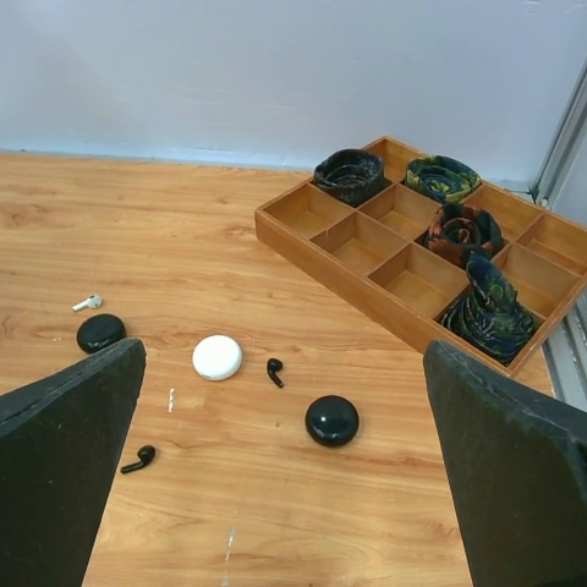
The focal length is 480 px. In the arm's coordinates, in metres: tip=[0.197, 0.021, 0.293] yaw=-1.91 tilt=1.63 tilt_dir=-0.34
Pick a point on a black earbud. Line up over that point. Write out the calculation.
Black earbud: pixel (144, 453)
Spot straight below the gripper: (291, 579)
Offset right in the picture ≈ -0.130 m
Offset up in the picture ≈ 0.096 m
Picture right, in the arm's axes = (cos(yaw), sin(yaw)) = (cos(-1.91), sin(-1.91)) = (-0.333, -0.943)
Picture up, in the arm's axes = (-sin(yaw), cos(yaw)) = (0.943, -0.333)
Move = offset right × picture right + offset up × picture up = -0.130 × (-0.333, -0.943) + 0.096 × (0.943, -0.333) = (0.134, 0.091) m
New position = tip + move = (0.197, 0.021) + (0.134, 0.091) = (0.331, 0.112) m
Length of the move = √(0.134² + 0.091²) = 0.162 m
Already lined up (within 0.02 m)? 0.162 ≥ 0.02, so no
